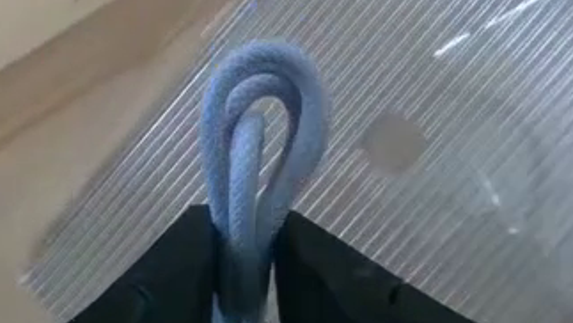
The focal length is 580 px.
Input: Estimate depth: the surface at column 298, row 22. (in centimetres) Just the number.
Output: 16.5
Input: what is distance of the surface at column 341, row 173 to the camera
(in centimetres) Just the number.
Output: 16.2
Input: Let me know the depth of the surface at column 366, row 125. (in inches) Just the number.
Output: 6.4
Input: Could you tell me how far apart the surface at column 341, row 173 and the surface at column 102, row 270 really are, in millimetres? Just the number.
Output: 75
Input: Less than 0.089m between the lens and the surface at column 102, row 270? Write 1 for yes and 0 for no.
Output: 0
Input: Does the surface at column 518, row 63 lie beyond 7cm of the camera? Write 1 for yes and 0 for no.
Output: 1
